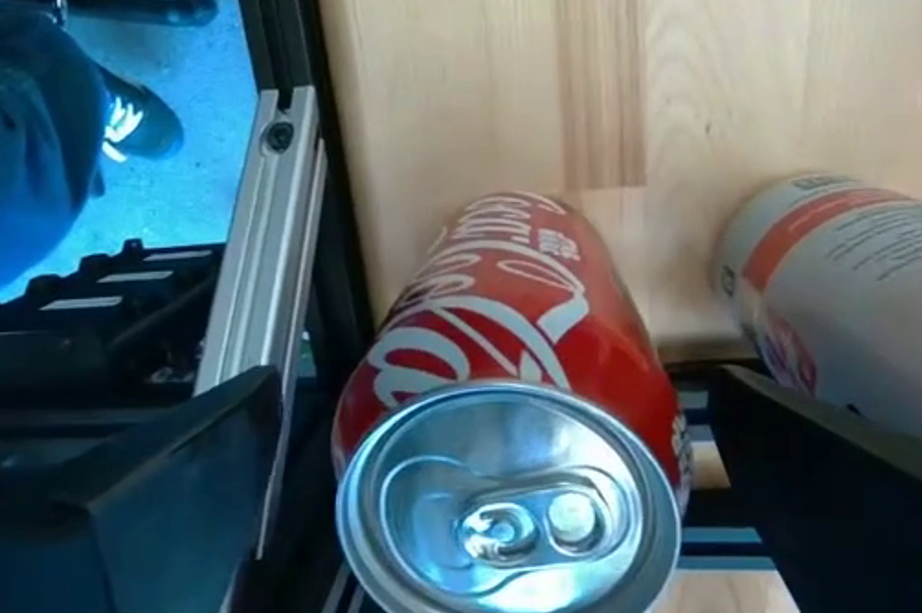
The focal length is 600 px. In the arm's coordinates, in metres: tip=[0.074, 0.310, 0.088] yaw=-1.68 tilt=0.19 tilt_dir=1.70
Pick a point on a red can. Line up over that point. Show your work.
Red can: at (505, 345)
Going straight down, the gripper lands at: (510, 392)
Gap right in the picture: about 0.000 m
Gap up in the picture: about 0.015 m
Picture right, in the arm's axes = (cos(yaw), sin(yaw)) = (cos(-1.68), sin(-1.68)) = (-0.109, -0.994)
Picture up, in the arm's axes = (-sin(yaw), cos(yaw)) = (0.994, -0.109)
Move = gap right * picture right + gap up * picture up = 0.000 * (-0.109, -0.994) + 0.015 * (0.994, -0.109) = (0.015, -0.002) m
New position = tip + move = (0.074, 0.310) + (0.015, -0.002) = (0.089, 0.308) m
Length of the move = sqrt(0.015^2 + (-0.002)^2) = 0.015 m
Lined up before moving (within 0.02 m)? 0.015 < 0.02, so yes
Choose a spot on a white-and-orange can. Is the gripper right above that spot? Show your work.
White-and-orange can: at (893, 276)
Going straight down, the gripper lands at: (510, 392)
Gap right in the picture: about 0.068 m
Gap up in the picture: about 0.021 m
Picture right, in the arm's axes = (cos(yaw), sin(yaw)) = (cos(-1.68), sin(-1.68)) = (-0.109, -0.994)
Picture up, in the arm's axes = (-sin(yaw), cos(yaw)) = (0.994, -0.109)
Move = gap right * picture right + gap up * picture up = 0.068 * (-0.109, -0.994) + 0.021 * (0.994, -0.109) = (0.013, -0.070) m
New position = tip + move = (0.074, 0.310) + (0.013, -0.070) = (0.087, 0.240) m
Length of the move = sqrt(0.013^2 + (-0.070)^2) = 0.071 m
Lined up (within 0.02 m)? 0.071 >= 0.02, so no
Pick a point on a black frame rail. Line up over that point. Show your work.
Black frame rail: at (340, 241)
Going straight down, the gripper lands at: (510, 392)
Gap right in the picture: about -0.063 m
Gap up in the picture: about -0.002 m
Picture right, in the arm's axes = (cos(yaw), sin(yaw)) = (cos(-1.68), sin(-1.68)) = (-0.109, -0.994)
Picture up, in the arm's axes = (-sin(yaw), cos(yaw)) = (0.994, -0.109)
Move = gap right * picture right + gap up * picture up = -0.063 * (-0.109, -0.994) + (-0.002) * (0.994, -0.109) = (0.005, 0.063) m
New position = tip + move = (0.074, 0.310) + (0.005, 0.063) = (0.079, 0.373) m
Length of the move = sqrt(0.005^2 + 0.063^2) = 0.063 m
Lined up before moving (within 0.02 m)? 0.063 >= 0.02, so no
